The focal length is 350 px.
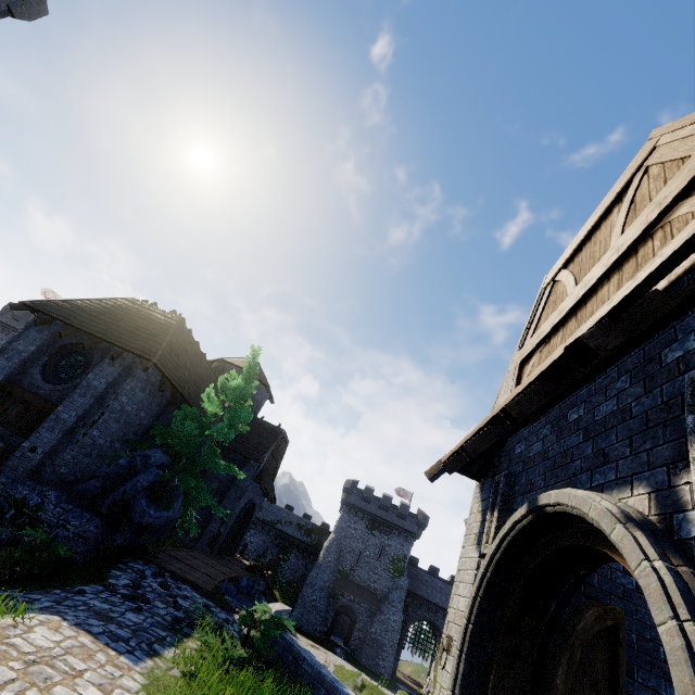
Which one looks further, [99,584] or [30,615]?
[99,584]

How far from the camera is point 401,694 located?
650 inches

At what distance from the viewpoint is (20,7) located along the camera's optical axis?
16844 mm

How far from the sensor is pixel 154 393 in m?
15.5

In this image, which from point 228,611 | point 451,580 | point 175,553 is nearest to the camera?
point 228,611

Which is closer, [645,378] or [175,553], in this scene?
[645,378]

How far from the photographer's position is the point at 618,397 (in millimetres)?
3549

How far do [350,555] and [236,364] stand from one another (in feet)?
100

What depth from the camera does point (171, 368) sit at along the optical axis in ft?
51.2

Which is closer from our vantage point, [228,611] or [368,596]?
[228,611]

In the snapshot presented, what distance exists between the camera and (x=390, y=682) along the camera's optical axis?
118ft

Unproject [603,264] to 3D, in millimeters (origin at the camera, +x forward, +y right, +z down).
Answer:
(4977, 3662, -1190)

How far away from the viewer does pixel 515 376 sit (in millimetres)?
6984

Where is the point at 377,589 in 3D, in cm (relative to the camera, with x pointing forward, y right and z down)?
(4166, 358, 2896)

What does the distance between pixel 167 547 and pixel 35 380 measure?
360 inches

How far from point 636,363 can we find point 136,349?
15888 mm

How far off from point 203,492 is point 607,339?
1575 centimetres

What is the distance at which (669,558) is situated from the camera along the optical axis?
2219 millimetres

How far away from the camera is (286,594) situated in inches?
1711

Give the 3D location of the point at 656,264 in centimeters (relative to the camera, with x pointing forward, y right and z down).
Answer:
(228, 202, -54)

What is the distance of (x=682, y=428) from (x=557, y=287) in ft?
15.8

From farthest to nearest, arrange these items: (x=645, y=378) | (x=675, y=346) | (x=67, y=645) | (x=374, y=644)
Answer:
(x=374, y=644) > (x=67, y=645) > (x=645, y=378) > (x=675, y=346)

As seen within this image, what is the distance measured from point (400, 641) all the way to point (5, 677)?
50189mm
